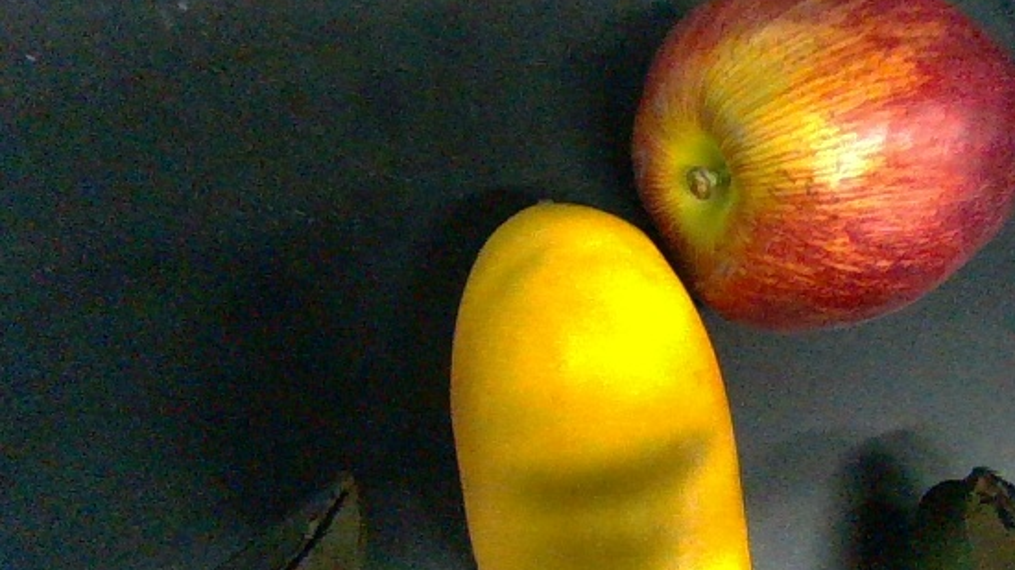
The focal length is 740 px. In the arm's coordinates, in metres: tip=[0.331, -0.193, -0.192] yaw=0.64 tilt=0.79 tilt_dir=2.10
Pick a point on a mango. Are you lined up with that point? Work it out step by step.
Mango: at (600, 487)
Where the gripper would land, going straight down: (625, 497)
Offset right in the picture ~ -0.004 m
Offset up in the picture ~ 0.002 m
Picture right, in the arm's axes = (cos(yaw), sin(yaw)) = (cos(0.64), sin(0.64)) = (0.802, 0.597)
Picture up, in the arm's axes = (-sin(yaw), cos(yaw)) = (-0.597, 0.802)
Move = offset right * picture right + offset up * picture up = -0.004 * (0.802, 0.597) + 0.002 * (-0.597, 0.802) = (-0.004, -0.001) m
Target = tip + move = (0.331, -0.193) + (-0.004, -0.001) = (0.327, -0.194) m
Distance to move = sqrt((-0.004)**2 + (-0.001)**2) = 0.004 m
Lined up (within 0.02 m)? 0.004 < 0.02, so yes
